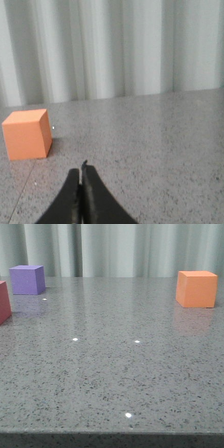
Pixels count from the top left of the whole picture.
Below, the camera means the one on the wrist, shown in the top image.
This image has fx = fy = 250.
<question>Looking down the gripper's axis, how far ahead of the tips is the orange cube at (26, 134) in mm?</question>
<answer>254</answer>
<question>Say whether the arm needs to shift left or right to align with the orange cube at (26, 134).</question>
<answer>left</answer>
